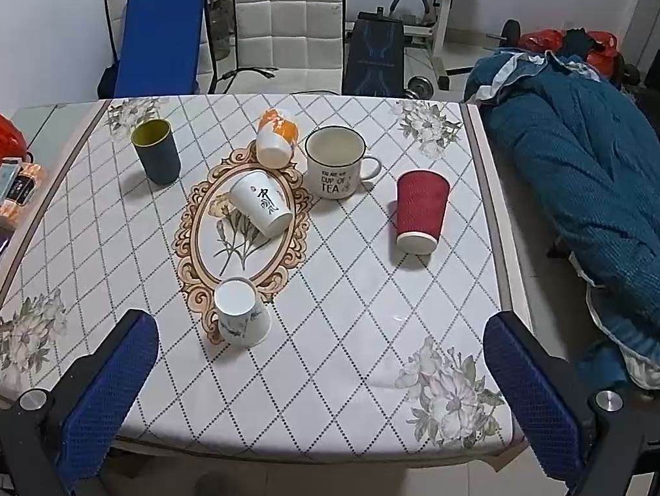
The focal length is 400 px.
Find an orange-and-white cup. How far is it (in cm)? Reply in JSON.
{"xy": [276, 138], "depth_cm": 67.4}
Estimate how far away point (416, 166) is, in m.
0.72
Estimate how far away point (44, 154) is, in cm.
75.6
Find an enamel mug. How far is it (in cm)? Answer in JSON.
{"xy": [335, 162], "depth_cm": 60.9}
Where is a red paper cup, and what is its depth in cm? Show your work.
Pixel: (419, 211)
Edge pixels: (408, 255), (426, 170)
Size in the image = √((426 − 408)² + (255 − 170)²) = 87 px
Real size ≈ 13.1 cm
Distance from the camera = focal length × real size / size in the image = 400 × 13.1 / 87 = 60.2 cm
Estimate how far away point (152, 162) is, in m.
0.64
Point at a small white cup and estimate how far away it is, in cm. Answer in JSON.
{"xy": [240, 311], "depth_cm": 45.1}
